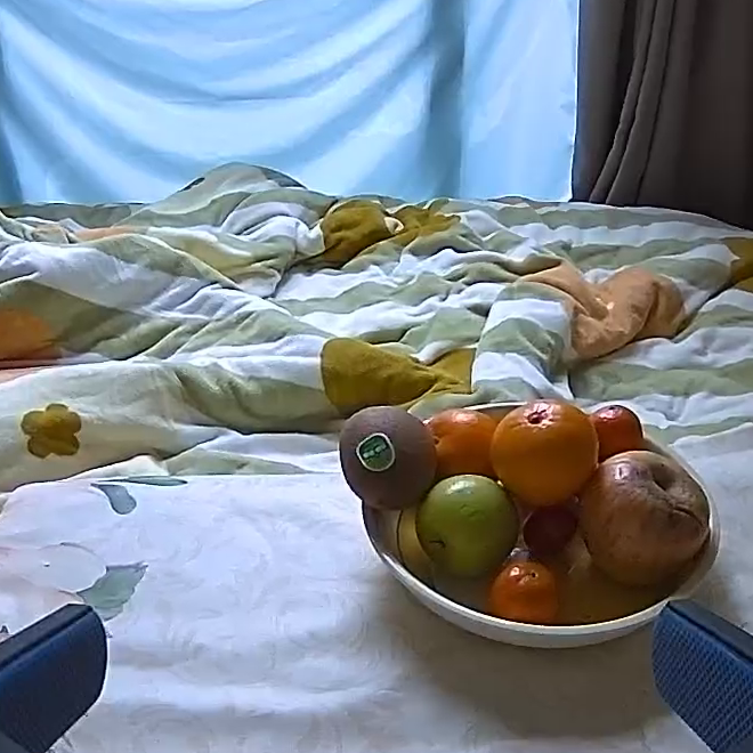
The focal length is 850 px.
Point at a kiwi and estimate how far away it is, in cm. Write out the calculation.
Pixel: (387, 451)
Endpoints: (387, 406), (387, 509)
Apparent size = 509 - 406 = 103 px
Physical size ~ 5.4 cm
Depth = focal length * physical size / apparent size = 850 * 5.4 / 103 = 44.6 cm
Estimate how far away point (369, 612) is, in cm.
43.2
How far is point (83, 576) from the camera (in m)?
0.45
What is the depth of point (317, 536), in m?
0.48
